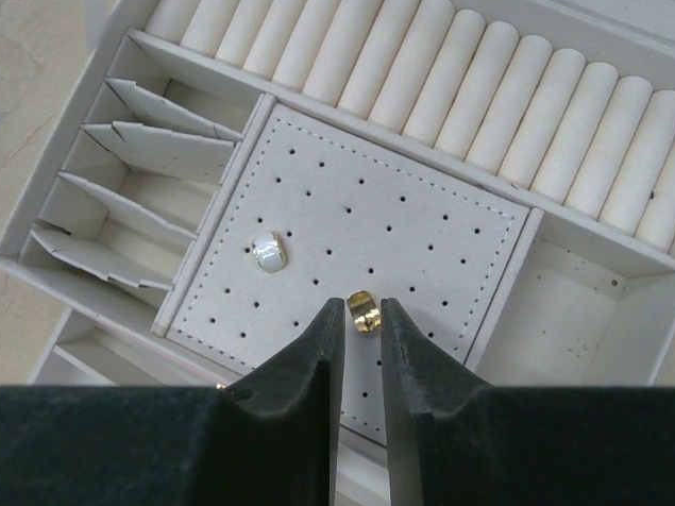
- How far away from the viewer does pixel (310, 451) sit? Tell me briefly.
- 6.5 cm or so.
- the depth at pixel (206, 38)? Tell me briefly.
- The camera is 18.6 cm from pixel (206, 38).
- Is pixel (386, 66) more distant from the camera than 40 cm?
- no
